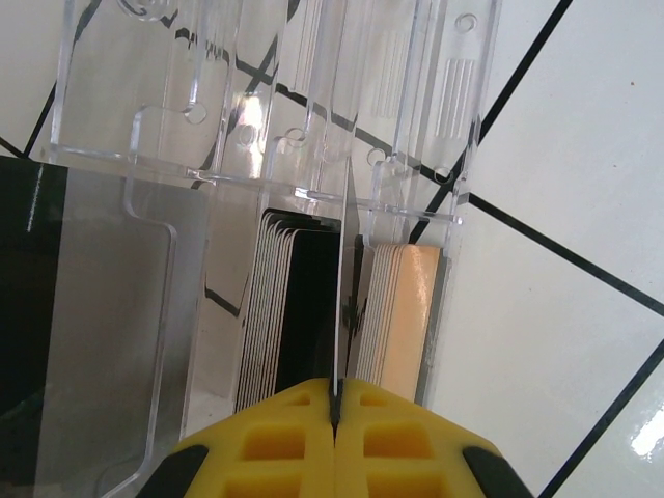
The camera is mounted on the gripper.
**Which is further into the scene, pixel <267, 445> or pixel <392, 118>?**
pixel <392, 118>

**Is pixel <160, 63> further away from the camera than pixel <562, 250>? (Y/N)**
Y

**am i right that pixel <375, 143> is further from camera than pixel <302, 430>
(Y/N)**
Y

